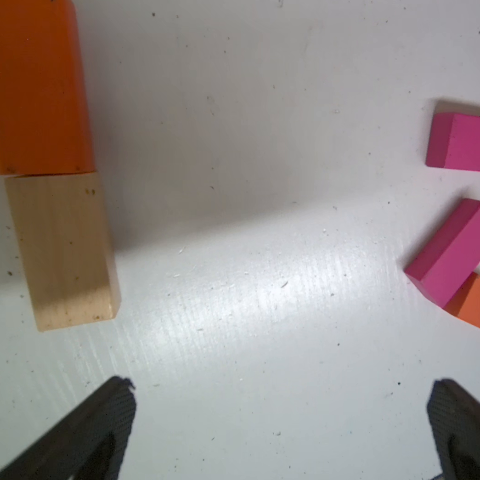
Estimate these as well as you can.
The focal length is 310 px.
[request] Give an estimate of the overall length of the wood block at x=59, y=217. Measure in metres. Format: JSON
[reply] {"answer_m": 0.057}
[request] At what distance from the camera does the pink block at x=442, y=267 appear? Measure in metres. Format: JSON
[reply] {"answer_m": 0.181}
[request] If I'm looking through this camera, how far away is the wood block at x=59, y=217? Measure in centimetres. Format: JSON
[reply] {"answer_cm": 12.0}
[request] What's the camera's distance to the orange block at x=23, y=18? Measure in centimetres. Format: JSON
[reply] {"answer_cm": 10.5}
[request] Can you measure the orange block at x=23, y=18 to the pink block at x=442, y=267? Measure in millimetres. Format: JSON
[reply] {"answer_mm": 218}
